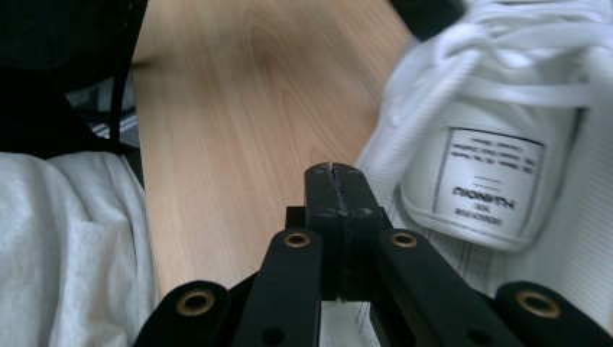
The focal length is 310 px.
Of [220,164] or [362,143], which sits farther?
[220,164]

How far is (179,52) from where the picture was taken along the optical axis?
297 mm

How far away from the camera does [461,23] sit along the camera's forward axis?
139 millimetres

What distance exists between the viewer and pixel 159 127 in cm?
26.1

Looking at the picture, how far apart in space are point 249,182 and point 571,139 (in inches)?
6.85

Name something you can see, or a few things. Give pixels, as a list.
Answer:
- printed tongue label (490,180)

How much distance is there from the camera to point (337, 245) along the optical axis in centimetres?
8.1

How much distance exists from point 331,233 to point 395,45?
201 millimetres

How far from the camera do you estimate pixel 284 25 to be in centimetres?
27.7

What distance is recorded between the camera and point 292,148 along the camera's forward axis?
219mm

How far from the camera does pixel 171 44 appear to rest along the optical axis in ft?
1.006

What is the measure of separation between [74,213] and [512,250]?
0.869 feet

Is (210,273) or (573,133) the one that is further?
(210,273)

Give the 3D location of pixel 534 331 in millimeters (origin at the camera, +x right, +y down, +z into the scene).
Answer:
(36, 25, 49)

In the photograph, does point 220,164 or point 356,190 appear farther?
point 220,164

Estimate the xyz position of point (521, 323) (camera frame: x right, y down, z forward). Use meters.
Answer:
(0.036, 0.025, 0.051)

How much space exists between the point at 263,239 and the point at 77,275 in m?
0.118

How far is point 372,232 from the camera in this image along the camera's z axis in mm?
79
